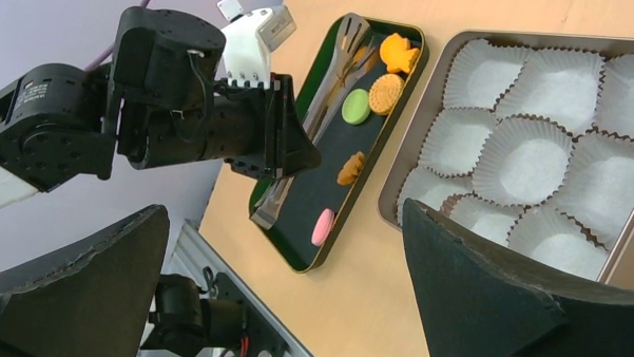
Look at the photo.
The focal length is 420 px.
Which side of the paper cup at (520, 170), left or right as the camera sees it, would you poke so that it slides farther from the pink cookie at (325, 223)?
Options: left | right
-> left
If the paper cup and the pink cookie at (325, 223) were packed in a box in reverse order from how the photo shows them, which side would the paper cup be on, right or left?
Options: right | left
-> left
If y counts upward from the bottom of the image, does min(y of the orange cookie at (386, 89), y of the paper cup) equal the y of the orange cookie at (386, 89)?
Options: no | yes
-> no
